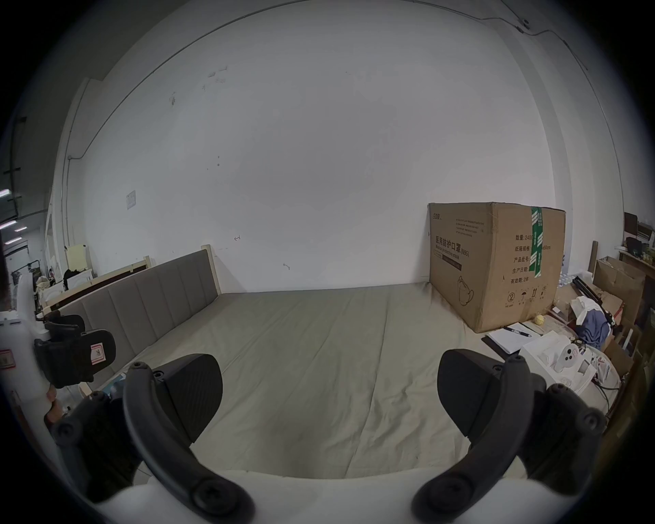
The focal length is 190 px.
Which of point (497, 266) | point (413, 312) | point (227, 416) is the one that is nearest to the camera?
point (227, 416)

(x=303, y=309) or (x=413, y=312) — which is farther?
(x=303, y=309)

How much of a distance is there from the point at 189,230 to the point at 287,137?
1.006 metres

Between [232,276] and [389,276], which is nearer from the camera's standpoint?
[389,276]

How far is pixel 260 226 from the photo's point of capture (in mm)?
1202

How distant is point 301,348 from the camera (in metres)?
0.669

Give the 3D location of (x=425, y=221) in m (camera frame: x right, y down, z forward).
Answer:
(0.604, -0.252, 1.086)

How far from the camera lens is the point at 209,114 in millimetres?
1014

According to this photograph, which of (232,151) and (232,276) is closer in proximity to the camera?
(232,151)

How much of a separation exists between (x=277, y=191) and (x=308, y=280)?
601 millimetres

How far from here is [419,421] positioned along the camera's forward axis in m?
0.325

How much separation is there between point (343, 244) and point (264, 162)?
72.8 cm

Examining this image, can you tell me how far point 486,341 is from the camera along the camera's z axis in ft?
1.691

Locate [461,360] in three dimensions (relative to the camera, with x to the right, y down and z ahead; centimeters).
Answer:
(5.8, 4.2, 6.3)

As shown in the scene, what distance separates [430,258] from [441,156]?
659 mm

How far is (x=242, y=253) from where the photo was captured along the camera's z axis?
1.263 m

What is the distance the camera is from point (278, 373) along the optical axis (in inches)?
21.64

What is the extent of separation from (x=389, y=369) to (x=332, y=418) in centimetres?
23.5

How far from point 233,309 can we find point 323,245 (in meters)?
0.668

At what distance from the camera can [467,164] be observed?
0.938 metres

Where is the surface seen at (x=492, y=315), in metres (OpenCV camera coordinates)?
(0.641, 0.205, 0.556)

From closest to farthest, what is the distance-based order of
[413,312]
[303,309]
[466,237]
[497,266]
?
1. [497,266]
2. [466,237]
3. [413,312]
4. [303,309]

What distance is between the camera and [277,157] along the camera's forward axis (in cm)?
107.7
